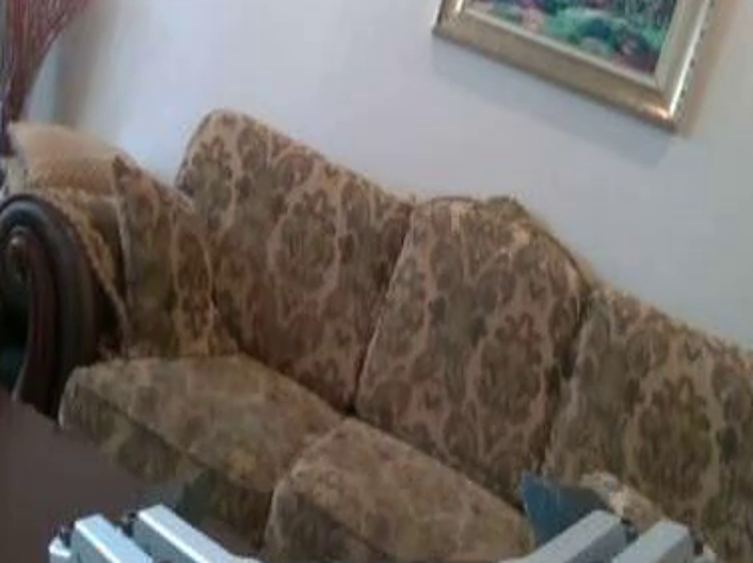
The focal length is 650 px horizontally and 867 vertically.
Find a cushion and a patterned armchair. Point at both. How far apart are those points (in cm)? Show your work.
Cushion: pixel (486, 296), depth ~ 188.0 cm
Patterned armchair: pixel (294, 336), depth ~ 197.3 cm
Offset across the image ~ 56.8 cm
Depth offset = 197.3 - 188.0 = 9.3 cm
Straight-line distance = sqrt(offset across the image**2 + depth offset**2) = sqrt(56.8**2 + 9.3**2) = 57.6 cm
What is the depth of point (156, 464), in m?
1.416
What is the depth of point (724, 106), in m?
1.981
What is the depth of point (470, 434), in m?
1.832
